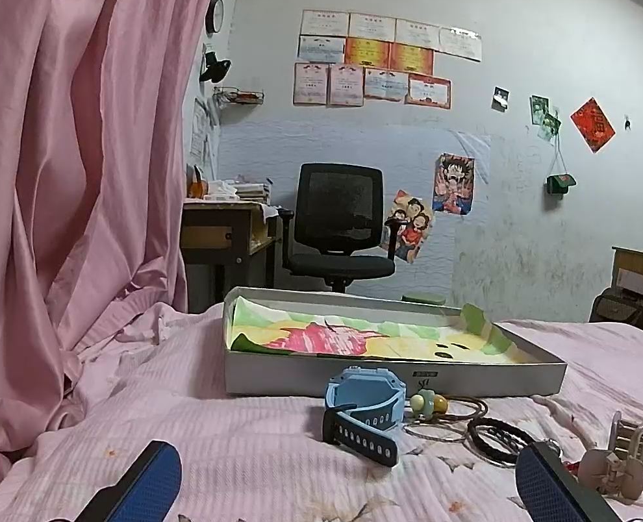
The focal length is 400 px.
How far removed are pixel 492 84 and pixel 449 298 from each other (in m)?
1.462

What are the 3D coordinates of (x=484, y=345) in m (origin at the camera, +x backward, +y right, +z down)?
(-0.499, 0.220, 0.110)

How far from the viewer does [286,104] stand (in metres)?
2.254

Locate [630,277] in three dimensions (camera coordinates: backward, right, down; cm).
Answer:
(-146.5, 143.2, 1.0)

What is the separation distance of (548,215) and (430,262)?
909 mm

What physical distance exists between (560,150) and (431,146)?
94.8cm

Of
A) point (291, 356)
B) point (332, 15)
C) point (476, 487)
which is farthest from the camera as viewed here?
point (332, 15)

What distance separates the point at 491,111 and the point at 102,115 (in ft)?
7.808

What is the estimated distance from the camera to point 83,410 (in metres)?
0.463

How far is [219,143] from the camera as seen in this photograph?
224.9cm

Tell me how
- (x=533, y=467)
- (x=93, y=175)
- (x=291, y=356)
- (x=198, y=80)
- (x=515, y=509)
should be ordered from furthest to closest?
(x=198, y=80), (x=93, y=175), (x=291, y=356), (x=515, y=509), (x=533, y=467)

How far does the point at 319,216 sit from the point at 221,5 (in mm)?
1294

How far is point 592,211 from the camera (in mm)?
2354

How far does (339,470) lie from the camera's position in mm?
181

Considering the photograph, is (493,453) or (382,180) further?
(382,180)

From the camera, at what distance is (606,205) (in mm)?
2351

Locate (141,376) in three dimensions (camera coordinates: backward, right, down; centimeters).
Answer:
(-31.0, -15.6, 9.3)

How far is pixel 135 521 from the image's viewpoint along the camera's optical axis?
7.1 centimetres

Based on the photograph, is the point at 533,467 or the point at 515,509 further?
the point at 515,509

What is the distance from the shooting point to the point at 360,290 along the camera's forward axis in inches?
92.80

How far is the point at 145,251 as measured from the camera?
101.3cm

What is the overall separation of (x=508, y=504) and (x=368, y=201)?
6.675 feet

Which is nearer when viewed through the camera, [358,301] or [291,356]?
[291,356]
